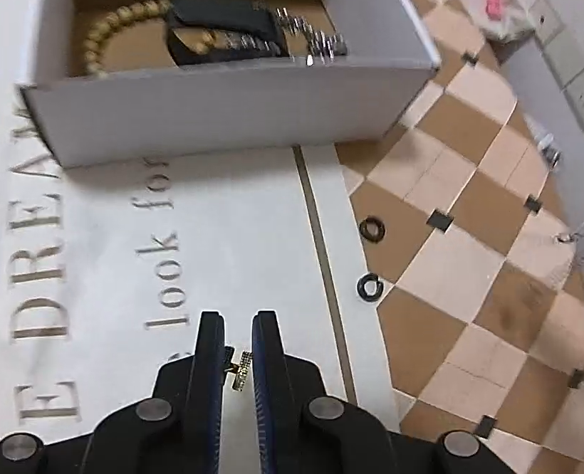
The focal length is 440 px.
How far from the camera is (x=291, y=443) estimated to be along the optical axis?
7.8 centimetres

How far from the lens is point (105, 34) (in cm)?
22.0

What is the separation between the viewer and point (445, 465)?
6.8 cm

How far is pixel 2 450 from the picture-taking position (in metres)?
0.060

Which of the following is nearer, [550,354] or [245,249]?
[245,249]

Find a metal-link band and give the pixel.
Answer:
[317, 47]

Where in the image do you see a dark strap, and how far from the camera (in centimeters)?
(224, 18), 18.4 centimeters

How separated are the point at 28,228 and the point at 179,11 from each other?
0.416 ft

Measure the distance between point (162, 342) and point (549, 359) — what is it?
0.758 feet

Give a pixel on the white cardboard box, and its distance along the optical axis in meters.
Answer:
(231, 125), 0.198 meters

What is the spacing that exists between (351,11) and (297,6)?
44 millimetres

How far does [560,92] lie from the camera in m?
0.707

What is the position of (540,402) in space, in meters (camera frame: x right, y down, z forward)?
(0.157, 0.103, 0.226)

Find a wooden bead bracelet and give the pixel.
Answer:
(107, 33)

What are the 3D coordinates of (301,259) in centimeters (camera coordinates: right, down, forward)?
(0.5, 1.1, 21.5)

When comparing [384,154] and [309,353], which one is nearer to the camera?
[309,353]

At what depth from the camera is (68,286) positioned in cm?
18.1

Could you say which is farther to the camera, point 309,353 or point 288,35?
point 288,35

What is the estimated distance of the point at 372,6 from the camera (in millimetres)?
223

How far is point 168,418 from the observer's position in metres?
0.077

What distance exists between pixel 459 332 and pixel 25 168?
0.246 meters
